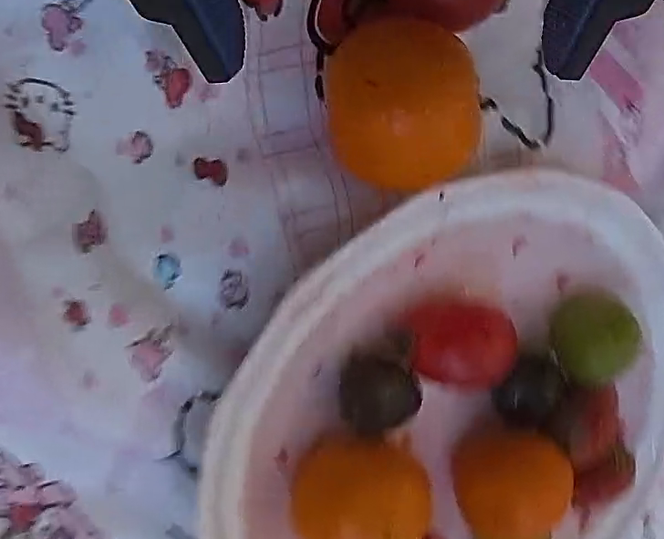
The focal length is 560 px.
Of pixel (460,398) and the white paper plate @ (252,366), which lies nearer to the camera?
The white paper plate @ (252,366)

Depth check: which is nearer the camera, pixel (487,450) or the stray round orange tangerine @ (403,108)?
The stray round orange tangerine @ (403,108)

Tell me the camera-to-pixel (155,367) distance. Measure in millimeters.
134 mm

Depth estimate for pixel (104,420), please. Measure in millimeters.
129 mm

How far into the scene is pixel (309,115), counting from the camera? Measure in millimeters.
145 mm

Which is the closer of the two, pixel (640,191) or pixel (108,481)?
Pixel (108,481)

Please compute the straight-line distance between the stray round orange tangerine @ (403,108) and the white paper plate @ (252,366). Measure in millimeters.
70 mm

